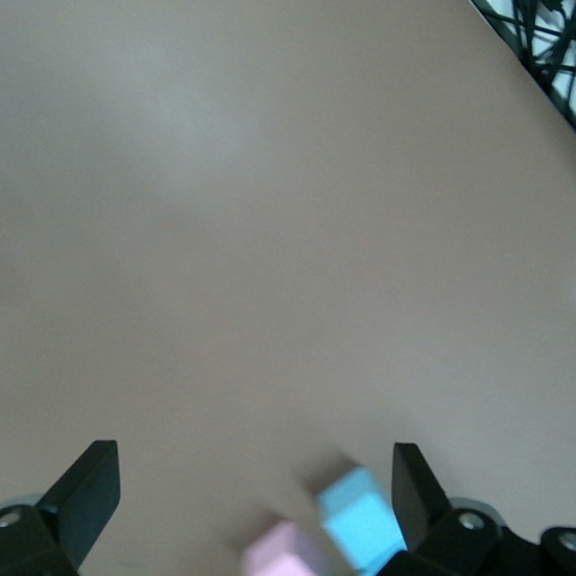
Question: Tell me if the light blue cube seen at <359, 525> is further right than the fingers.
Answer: Yes

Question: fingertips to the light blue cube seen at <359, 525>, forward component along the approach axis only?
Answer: The light blue cube seen at <359, 525>: 275 millimetres.

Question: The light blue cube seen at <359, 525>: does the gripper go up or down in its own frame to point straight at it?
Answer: Move down.

